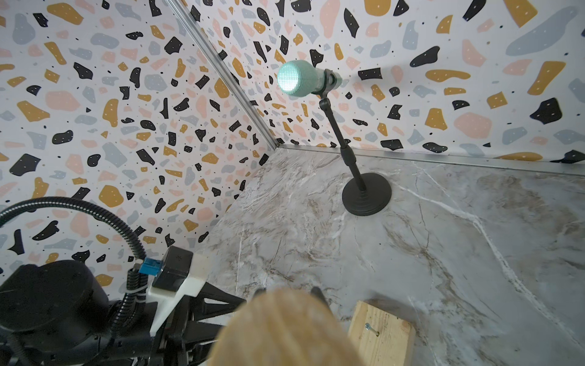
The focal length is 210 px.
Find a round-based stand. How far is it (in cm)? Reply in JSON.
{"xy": [366, 202], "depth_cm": 47.3}
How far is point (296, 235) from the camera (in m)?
0.55
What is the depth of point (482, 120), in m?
0.39
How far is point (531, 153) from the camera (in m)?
0.38
